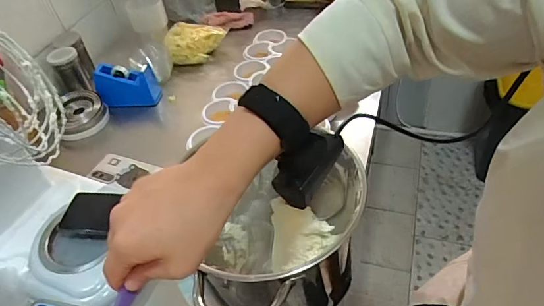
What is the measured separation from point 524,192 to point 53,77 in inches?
39.02

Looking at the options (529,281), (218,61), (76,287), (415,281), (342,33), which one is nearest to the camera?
(529,281)

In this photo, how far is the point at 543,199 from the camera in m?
0.243

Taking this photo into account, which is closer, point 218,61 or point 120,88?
point 120,88

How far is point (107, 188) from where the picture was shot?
0.703 metres

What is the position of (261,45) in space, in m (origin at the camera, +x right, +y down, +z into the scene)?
(-0.027, -0.267, 1.012)

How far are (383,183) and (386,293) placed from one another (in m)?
0.441

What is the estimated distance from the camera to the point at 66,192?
703 millimetres

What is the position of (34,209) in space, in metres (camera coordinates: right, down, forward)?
(-0.402, 0.095, 0.686)

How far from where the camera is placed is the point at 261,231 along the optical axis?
25.05 inches

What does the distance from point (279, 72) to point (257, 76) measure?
0.593 meters

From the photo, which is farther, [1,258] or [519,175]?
[1,258]

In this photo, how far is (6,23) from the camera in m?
1.006

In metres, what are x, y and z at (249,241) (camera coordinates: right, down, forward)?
(-0.034, 0.137, 0.627)

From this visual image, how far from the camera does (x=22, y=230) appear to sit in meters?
0.662

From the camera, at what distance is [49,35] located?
1.046 m

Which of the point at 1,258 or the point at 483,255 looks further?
the point at 1,258

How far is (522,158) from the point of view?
263 mm

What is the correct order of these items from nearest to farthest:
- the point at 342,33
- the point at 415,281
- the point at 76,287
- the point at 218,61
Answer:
the point at 342,33 < the point at 76,287 < the point at 218,61 < the point at 415,281

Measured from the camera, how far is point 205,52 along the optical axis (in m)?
1.046

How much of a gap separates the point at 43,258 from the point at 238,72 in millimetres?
530

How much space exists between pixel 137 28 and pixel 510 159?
973 millimetres

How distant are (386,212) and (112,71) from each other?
108.9 cm
